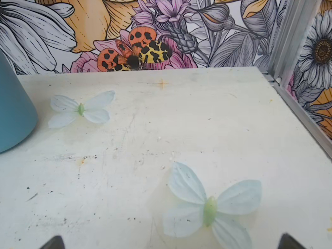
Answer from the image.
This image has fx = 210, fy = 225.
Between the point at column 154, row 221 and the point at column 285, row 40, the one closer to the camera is the point at column 154, row 221.
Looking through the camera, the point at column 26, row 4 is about 37 centimeters away.
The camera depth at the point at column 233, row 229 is 20 centimeters.
